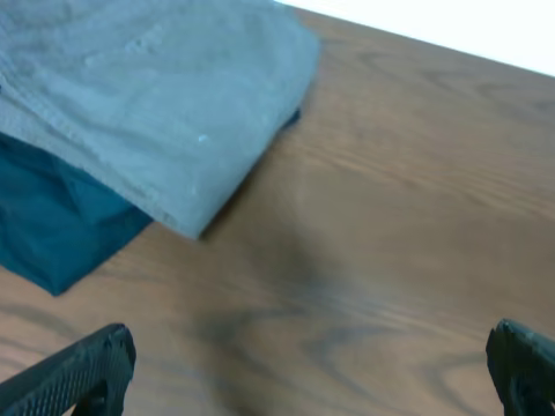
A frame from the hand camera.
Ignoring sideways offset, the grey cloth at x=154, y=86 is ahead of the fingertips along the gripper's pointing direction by 282 mm.
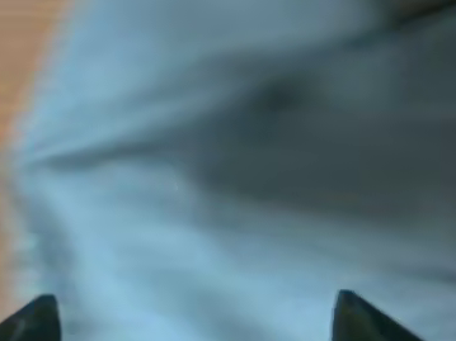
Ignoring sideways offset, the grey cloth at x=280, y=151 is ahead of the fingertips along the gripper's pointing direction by 113 mm.
